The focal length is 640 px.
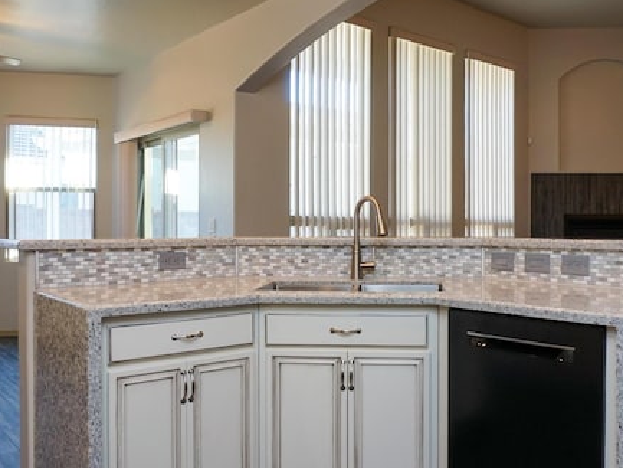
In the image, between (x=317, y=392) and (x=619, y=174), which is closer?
(x=317, y=392)

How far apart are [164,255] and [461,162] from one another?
142 inches

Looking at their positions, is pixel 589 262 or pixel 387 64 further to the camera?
pixel 387 64

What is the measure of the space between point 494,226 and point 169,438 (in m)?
4.59

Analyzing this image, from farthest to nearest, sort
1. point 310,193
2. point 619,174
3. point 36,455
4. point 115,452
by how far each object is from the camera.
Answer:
1. point 619,174
2. point 310,193
3. point 36,455
4. point 115,452

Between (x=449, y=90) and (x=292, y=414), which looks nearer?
(x=292, y=414)

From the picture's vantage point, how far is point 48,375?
2.34 meters

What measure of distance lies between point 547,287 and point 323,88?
9.52 feet

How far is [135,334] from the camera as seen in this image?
6.90 ft

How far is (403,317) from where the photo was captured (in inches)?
90.6

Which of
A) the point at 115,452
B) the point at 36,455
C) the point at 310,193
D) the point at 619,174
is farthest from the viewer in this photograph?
the point at 619,174

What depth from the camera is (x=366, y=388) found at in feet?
7.65

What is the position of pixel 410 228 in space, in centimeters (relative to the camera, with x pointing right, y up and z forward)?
(85, 5, 537)

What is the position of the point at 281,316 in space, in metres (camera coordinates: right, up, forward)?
(-0.11, -0.30, 2.37)

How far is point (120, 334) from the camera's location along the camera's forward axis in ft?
6.80

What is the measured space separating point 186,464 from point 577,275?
1587mm

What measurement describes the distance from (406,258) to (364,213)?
84.7 inches

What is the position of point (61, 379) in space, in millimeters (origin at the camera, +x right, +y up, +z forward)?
(-834, -486, 2220)

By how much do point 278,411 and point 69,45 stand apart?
4.41 meters

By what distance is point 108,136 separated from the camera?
695cm

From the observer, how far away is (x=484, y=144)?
5.98m

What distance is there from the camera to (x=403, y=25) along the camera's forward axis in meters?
5.21

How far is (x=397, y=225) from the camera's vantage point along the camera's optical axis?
5.30m
